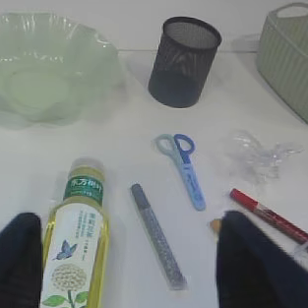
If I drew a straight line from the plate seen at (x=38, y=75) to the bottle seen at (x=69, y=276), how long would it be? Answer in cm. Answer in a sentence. Going straight from the plate seen at (x=38, y=75) to the bottle seen at (x=69, y=276) covers 35.1 cm.
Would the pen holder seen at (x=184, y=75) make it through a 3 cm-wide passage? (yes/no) no
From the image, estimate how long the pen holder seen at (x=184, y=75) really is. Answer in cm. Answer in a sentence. The actual length of the pen holder seen at (x=184, y=75) is close to 13.0 cm.
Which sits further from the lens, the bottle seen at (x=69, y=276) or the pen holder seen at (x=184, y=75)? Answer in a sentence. Depth comparison of the pen holder seen at (x=184, y=75) and the bottle seen at (x=69, y=276): the farther is the pen holder.
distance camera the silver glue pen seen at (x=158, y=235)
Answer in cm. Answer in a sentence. The silver glue pen seen at (x=158, y=235) has a depth from the camera of 51.4 cm.
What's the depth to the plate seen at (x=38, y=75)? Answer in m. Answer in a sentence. From the viewpoint of this photo, the plate seen at (x=38, y=75) is 0.689 m away.
